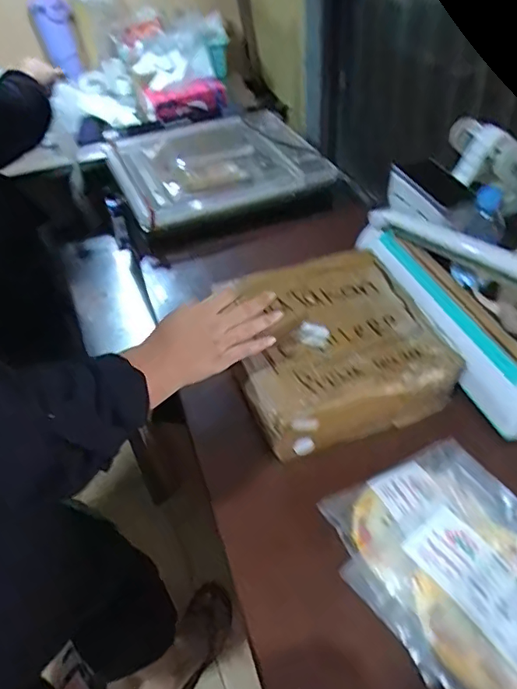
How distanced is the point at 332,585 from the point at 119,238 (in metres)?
1.016

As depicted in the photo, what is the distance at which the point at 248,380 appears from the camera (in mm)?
660

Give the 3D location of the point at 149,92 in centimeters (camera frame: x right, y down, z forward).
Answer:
(-26.8, -61.9, 133.0)

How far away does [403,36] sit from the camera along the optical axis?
149.5cm

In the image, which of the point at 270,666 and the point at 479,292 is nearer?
the point at 270,666

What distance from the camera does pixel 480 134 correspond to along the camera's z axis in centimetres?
97.2

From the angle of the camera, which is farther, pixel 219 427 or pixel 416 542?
pixel 219 427

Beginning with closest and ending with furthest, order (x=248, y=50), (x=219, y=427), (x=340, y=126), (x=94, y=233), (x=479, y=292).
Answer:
(x=219, y=427)
(x=479, y=292)
(x=248, y=50)
(x=94, y=233)
(x=340, y=126)

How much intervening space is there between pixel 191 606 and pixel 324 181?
0.999 metres

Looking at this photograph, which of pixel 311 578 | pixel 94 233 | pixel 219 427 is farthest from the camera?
pixel 94 233

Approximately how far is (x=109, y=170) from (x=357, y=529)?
109.4 centimetres

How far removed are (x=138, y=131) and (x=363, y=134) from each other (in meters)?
0.713

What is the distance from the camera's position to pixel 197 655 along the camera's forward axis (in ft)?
3.931

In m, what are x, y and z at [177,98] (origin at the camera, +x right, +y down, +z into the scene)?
(-0.204, -0.625, 1.376)

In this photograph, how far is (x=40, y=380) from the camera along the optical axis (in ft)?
1.207

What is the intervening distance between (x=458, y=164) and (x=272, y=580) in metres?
0.795

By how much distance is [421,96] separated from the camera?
1.522m

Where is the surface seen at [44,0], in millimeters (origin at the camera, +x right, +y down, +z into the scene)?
(-585, -944, 1486)

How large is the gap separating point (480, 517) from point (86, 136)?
1.311m

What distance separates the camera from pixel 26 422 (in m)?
0.376

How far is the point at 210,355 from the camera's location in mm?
596

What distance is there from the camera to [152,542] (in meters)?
1.338

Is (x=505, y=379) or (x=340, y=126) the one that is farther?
(x=340, y=126)
